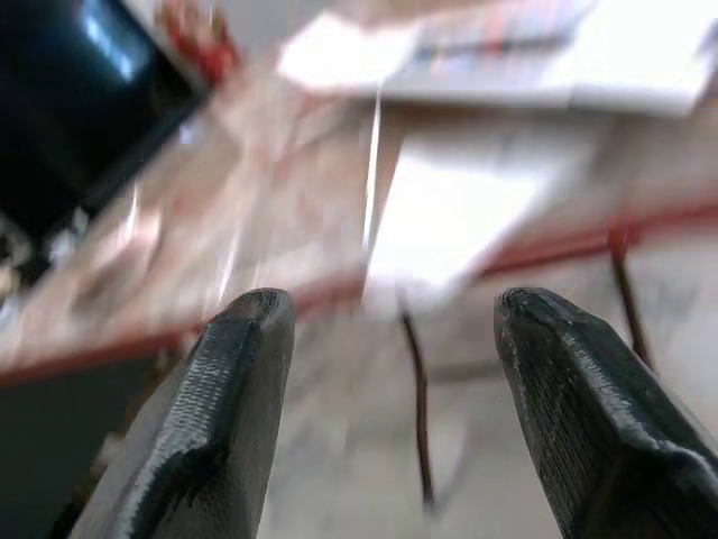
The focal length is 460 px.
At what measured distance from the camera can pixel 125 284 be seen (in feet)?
1.316

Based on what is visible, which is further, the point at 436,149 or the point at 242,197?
the point at 242,197

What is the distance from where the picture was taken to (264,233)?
0.327 meters

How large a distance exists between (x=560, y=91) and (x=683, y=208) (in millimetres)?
63

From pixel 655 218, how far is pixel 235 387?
0.560ft

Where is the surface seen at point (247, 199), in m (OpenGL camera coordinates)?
(-0.097, 0.061, -0.395)

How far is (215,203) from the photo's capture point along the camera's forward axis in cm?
43.7

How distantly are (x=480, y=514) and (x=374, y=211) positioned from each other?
2.517ft

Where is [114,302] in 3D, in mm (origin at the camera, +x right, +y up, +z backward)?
(-216, -29, -402)

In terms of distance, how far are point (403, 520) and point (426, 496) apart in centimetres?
6.3

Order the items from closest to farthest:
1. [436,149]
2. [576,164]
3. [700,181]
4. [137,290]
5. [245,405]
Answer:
[245,405]
[700,181]
[576,164]
[436,149]
[137,290]

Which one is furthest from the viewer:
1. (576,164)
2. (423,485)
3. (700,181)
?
(423,485)

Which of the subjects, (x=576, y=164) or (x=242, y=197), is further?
(x=242, y=197)

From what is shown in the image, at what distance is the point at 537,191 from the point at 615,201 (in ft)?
0.099

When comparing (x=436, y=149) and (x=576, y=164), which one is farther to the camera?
(x=436, y=149)

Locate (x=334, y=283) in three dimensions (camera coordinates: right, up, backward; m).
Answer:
(-0.012, -0.007, -0.233)

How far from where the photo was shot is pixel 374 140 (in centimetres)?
31.7

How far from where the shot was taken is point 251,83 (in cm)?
76.0

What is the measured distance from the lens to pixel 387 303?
0.203m

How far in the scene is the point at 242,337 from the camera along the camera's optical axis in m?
0.070

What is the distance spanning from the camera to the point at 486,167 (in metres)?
0.223

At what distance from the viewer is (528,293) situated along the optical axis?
0.299 feet

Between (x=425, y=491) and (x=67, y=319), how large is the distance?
0.720 metres
